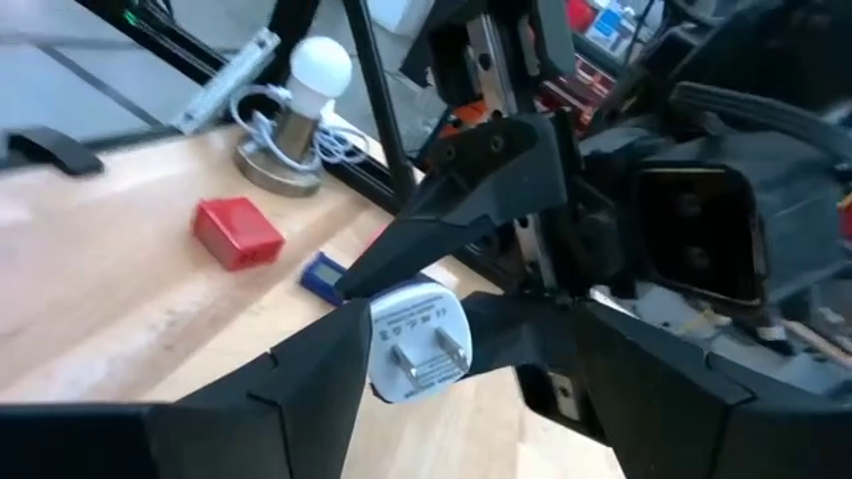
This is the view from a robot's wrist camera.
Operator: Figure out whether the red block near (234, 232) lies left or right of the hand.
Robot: left
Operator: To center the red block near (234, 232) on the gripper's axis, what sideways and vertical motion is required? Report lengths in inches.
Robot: left by 6.2 inches, down by 2.0 inches
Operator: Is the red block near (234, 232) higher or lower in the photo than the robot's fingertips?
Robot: higher
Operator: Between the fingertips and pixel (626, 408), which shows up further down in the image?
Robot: pixel (626, 408)
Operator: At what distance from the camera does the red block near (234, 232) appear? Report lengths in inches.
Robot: approx. 12.8 inches
